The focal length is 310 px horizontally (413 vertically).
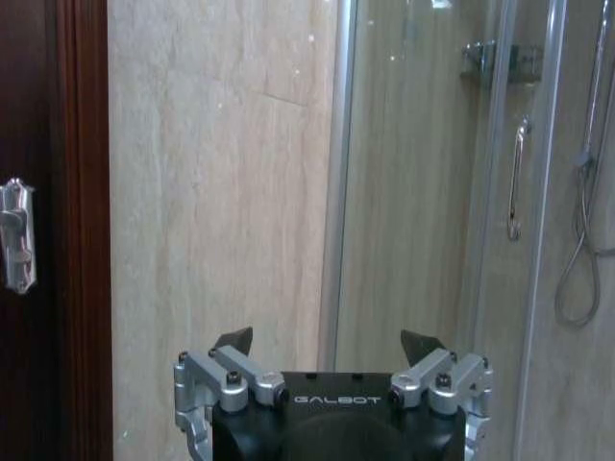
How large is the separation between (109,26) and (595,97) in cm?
141.9

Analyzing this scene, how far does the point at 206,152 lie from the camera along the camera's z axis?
630 mm

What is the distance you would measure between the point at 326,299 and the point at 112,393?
493 mm

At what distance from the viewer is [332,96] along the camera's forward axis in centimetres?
81.7

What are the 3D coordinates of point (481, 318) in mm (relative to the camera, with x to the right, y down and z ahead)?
(313, 118, 571)

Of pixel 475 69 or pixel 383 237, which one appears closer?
pixel 475 69

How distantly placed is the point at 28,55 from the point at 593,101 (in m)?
1.551

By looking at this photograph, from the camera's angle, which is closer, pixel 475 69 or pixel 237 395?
pixel 237 395

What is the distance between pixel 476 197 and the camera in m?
0.581

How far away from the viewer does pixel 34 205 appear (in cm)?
54.6

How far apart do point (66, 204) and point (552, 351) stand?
1.487m

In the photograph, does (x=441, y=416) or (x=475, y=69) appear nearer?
(x=441, y=416)

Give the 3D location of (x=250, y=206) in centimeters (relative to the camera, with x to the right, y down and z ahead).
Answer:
(-13.6, -4.5, 70.1)

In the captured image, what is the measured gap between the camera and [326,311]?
33.16 inches

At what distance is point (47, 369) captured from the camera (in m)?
0.576

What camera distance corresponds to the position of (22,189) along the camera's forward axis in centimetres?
53.5

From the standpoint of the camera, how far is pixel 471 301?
58.3 cm

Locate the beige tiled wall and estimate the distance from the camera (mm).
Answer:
(221, 192), 657 mm
